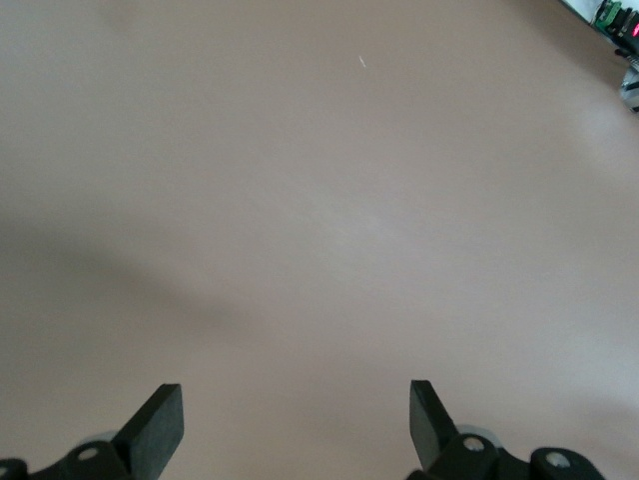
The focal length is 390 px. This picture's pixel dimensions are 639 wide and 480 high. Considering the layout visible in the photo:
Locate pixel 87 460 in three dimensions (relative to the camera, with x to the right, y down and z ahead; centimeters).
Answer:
(-6.2, 5.7, 10.0)

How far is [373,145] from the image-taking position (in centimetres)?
39.2

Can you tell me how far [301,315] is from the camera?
38.8 cm

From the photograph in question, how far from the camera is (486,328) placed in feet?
1.47

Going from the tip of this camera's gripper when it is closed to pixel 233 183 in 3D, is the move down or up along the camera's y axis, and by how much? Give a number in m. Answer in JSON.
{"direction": "up", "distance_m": 0.119}

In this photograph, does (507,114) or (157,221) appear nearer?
(157,221)

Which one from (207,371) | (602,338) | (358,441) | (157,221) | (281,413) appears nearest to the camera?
(157,221)

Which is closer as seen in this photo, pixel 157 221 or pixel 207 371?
pixel 157 221

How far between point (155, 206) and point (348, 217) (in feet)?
0.60

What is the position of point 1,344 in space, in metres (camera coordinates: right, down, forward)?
(-0.268, 0.084, 0.321)

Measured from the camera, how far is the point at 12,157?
1.020 feet

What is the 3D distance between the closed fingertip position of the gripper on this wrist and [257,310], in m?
0.22

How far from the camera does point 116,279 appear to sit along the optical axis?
1.115 ft

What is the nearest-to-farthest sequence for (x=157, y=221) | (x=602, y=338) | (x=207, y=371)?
(x=157, y=221), (x=207, y=371), (x=602, y=338)

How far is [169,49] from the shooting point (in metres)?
0.33

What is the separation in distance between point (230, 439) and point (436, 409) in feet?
1.04

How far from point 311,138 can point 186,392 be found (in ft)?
0.89

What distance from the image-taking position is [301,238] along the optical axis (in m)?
0.38

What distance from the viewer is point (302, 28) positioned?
1.190 feet

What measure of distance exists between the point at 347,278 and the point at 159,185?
0.656 ft

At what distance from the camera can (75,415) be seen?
1.117 feet

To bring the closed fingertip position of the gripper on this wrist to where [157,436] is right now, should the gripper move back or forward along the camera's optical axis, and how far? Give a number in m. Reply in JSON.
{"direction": "back", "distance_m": 0.036}

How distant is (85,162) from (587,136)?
0.54m

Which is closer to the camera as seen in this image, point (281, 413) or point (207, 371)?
point (207, 371)

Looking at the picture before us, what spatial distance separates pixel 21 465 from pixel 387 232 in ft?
1.14

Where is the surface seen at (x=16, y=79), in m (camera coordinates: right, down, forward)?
(-0.244, -0.131, 0.307)

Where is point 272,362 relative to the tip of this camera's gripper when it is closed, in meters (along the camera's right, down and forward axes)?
(-0.040, 0.055, 0.220)
